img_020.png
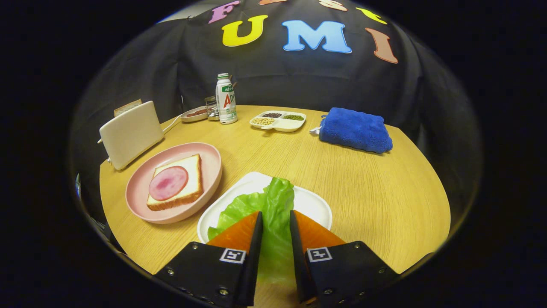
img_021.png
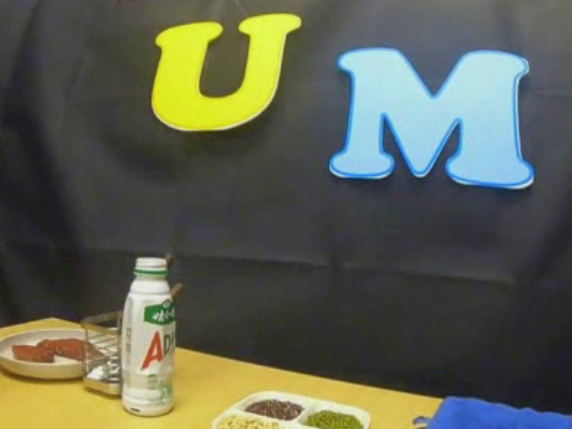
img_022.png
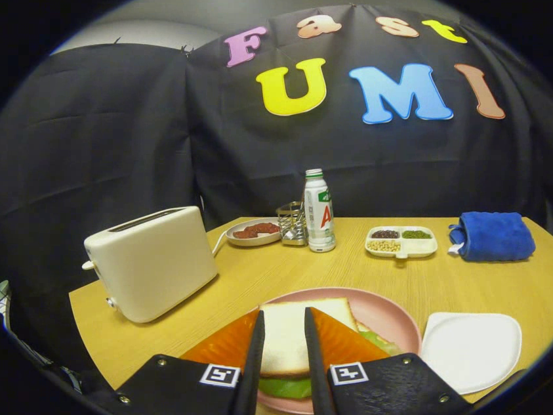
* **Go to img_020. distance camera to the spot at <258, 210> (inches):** 5.5
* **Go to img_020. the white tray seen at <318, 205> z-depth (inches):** 6.3
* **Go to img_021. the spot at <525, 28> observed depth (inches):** 28.3
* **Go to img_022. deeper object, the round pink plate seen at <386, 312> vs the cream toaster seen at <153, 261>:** cream toaster
